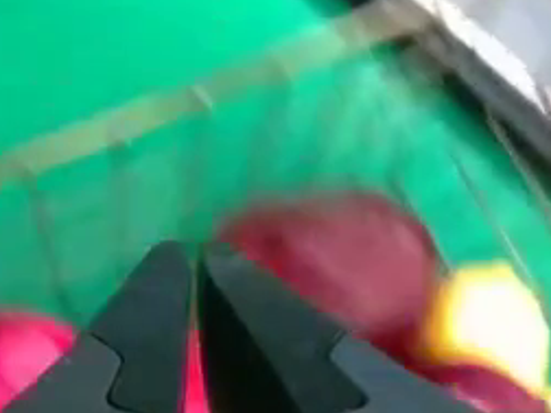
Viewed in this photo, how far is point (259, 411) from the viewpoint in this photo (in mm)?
75

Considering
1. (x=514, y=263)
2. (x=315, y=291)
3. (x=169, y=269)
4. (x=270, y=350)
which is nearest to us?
(x=270, y=350)

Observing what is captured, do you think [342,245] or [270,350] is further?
[342,245]

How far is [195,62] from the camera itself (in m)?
0.355

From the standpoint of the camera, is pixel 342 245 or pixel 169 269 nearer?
pixel 169 269

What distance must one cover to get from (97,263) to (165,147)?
65 millimetres

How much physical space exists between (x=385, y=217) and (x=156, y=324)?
0.665 ft

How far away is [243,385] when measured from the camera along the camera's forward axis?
0.271ft

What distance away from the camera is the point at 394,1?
1.240ft

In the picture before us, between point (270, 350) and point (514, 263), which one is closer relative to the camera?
point (270, 350)

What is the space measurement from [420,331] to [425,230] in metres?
0.037

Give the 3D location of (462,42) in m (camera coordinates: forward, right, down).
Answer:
(0.373, 0.091, -0.082)

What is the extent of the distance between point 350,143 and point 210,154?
0.233 feet

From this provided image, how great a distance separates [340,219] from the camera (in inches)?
10.62

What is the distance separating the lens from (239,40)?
365mm

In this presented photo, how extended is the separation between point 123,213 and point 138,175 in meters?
0.020

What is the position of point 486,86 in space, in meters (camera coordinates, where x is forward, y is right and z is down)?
(0.375, 0.102, -0.060)

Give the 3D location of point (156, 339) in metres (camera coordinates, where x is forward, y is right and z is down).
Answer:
(0.073, -0.012, 0.014)

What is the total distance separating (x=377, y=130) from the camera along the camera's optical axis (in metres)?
0.371

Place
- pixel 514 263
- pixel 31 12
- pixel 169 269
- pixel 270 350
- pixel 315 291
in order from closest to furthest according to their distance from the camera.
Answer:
pixel 270 350 → pixel 169 269 → pixel 315 291 → pixel 31 12 → pixel 514 263

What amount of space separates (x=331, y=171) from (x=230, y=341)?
0.897 feet

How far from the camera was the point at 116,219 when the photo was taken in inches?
12.62

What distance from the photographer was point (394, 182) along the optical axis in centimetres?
36.4
